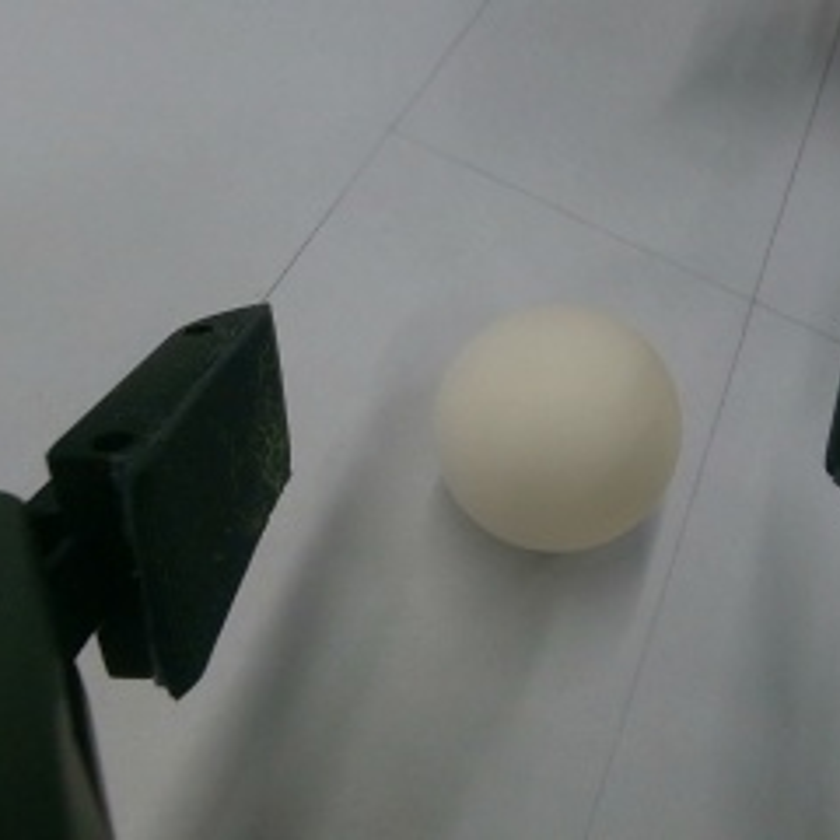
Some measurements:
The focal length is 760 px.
(1) Planning a pinch grasp: is the small cream-white ball narrower than the 1.8 centimetres finger gap? Answer yes or no.
Solution: no
